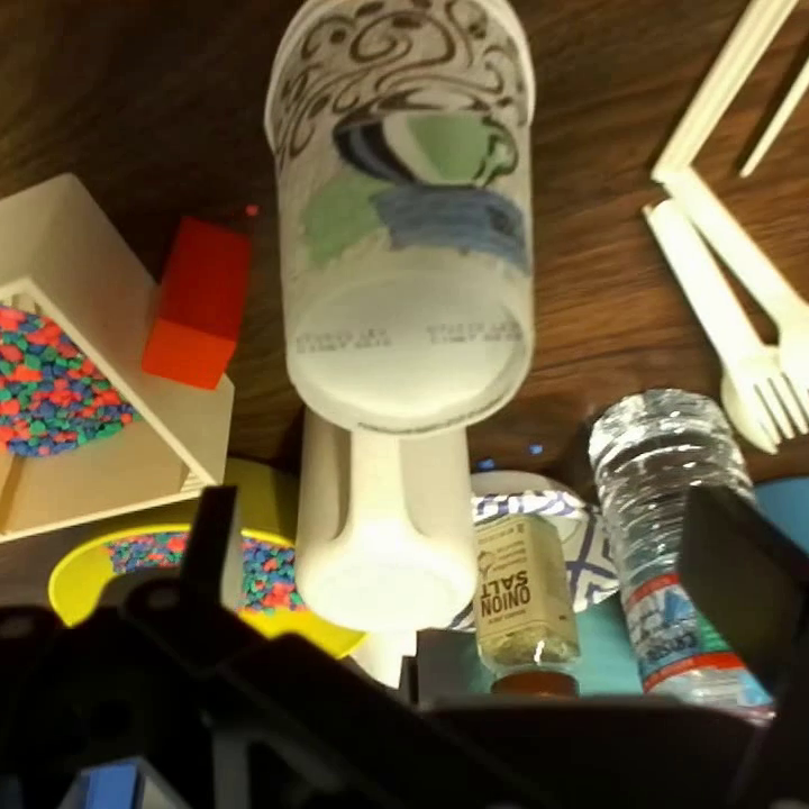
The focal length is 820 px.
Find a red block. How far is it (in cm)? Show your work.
Location: (208, 265)
Endpoints: (161, 294), (241, 314)
Size in the image = sqrt((241 - 161)^2 + (314 - 294)^2) = 82 px
Real size: about 3.0 cm
Distance = focal length * real size / size in the image = 820 * 3.0 / 82 = 30.0 cm
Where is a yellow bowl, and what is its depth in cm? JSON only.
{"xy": [83, 571], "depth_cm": 43.6}
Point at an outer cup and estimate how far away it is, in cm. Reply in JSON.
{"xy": [402, 76], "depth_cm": 20.7}
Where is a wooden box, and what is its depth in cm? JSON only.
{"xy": [33, 254], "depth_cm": 28.0}
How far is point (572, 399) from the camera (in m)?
0.394
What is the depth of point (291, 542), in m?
0.384
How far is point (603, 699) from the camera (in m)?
0.098
